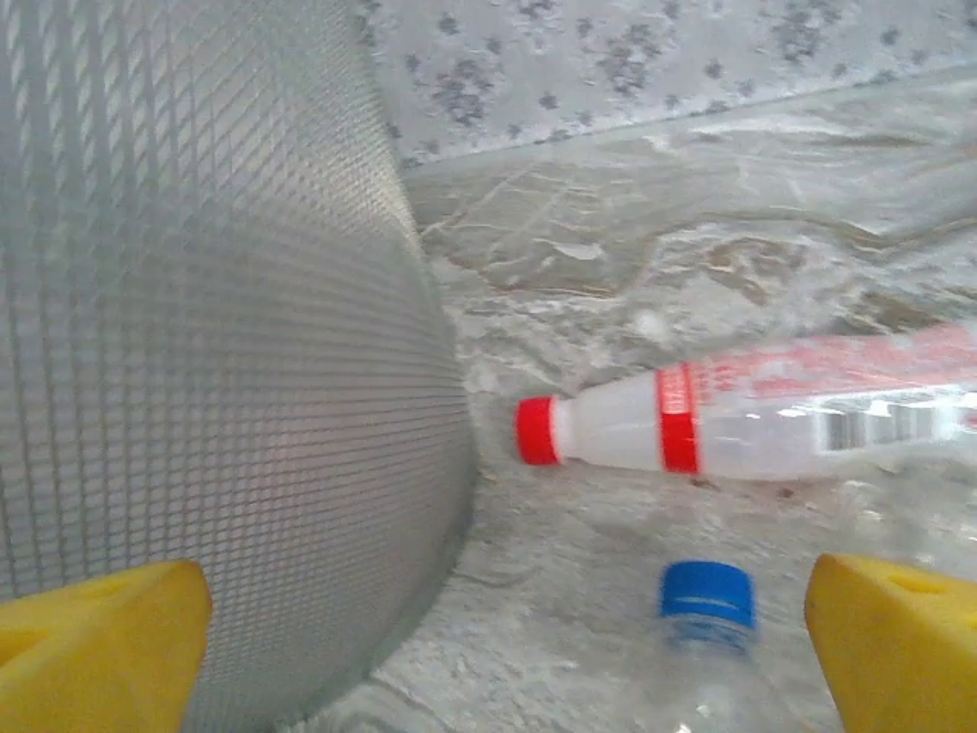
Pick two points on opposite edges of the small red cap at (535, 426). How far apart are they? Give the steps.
True size ≈ 2.8 cm
Edges: (533, 399), (539, 464)
Apparent size = √((539 − 533)² + (464 − 399)²) = 65 px
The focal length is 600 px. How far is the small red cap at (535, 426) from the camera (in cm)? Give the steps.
Depth = focal length × true size ÷ apparent size = 600 × 2.8 ÷ 65 = 25.8 cm
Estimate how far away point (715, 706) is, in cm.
18.6
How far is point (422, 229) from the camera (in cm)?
39.3
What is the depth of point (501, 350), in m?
0.320
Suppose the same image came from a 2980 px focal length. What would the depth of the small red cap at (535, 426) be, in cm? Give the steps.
Depth = focal length × true size ÷ apparent size = 2980 × 2.8 ÷ 65 = 128.4 cm
